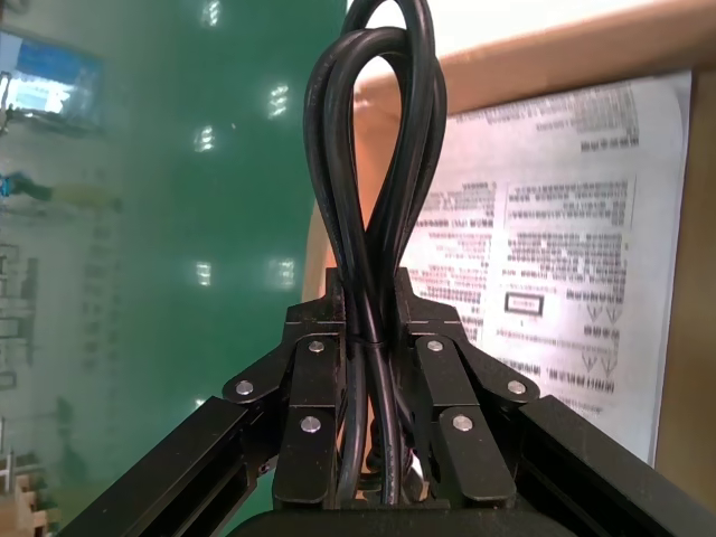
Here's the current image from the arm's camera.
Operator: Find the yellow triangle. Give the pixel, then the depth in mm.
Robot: I can't spot any yellow triangle.
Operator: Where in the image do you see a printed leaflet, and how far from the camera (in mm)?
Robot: x=559, y=245, 222 millimetres
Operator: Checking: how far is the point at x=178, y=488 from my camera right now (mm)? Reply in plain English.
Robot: About 81 millimetres.
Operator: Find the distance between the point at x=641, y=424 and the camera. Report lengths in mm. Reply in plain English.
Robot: Estimated at 196 millimetres.
